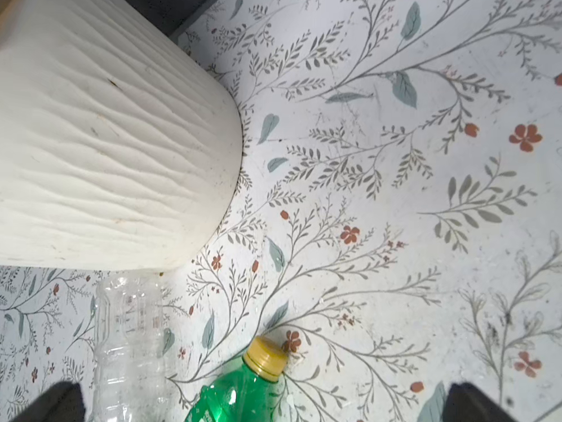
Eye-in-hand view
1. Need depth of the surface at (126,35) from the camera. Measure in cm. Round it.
26
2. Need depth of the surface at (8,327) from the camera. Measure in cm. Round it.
58
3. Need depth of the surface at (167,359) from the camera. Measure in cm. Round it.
38
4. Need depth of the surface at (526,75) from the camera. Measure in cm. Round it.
25
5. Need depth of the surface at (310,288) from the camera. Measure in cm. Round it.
30
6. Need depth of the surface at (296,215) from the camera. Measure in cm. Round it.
33
